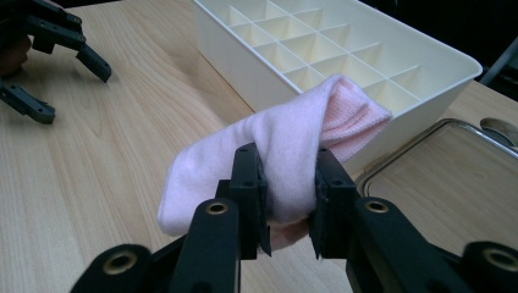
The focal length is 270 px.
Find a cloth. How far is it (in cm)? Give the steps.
Pixel: (331, 119)
Edges: (249, 117), (306, 232)
Apparent size = √((306 − 249)² + (232 − 117)²) = 128 px
Physical size ≈ 5.0 cm
Depth = focal length × physical size ÷ apparent size = 270 × 5.0 ÷ 128 = 10.5 cm
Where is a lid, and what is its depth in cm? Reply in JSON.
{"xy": [446, 178], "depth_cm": 25.8}
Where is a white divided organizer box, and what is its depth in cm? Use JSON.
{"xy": [277, 44], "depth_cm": 31.2}
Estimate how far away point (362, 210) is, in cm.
6.5
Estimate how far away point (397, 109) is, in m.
0.276
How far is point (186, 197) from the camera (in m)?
0.115
